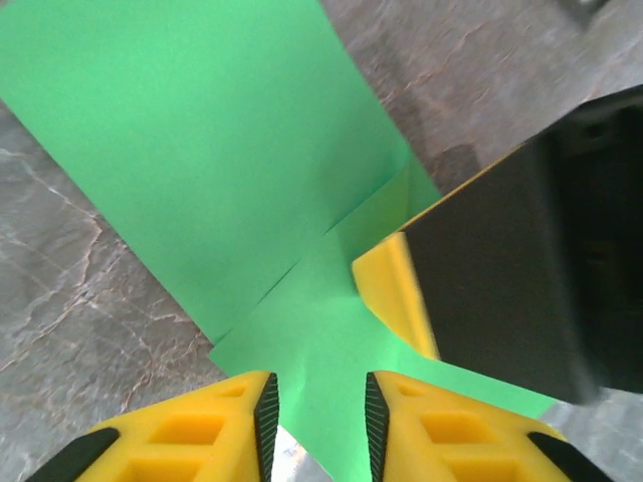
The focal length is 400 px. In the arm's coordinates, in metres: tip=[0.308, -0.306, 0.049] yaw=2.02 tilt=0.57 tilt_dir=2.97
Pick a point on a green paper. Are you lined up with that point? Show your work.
Green paper: pixel (219, 126)
Where the gripper would land: (282, 349)
Gap right in the image ≈ -0.019 m
Gap up in the image ≈ 0.071 m
Image right, in the arm's axes = (cos(yaw), sin(yaw)) = (cos(2.02), sin(2.02)) = (-0.434, 0.901)
Image up, in the arm's axes = (-sin(yaw), cos(yaw)) = (-0.901, -0.434)
Move = gap right × image right + gap up × image up = -0.019 × (-0.434, 0.901) + 0.071 × (-0.901, -0.434) = (-0.056, -0.048) m
Goal = tip + move = (0.308, -0.306) + (-0.056, -0.048) = (0.252, -0.354) m
Distance to move = √((-0.056)² + (-0.048)²) = 0.074 m
Lined up (within 0.02 m)? 0.074 ≥ 0.02, so no
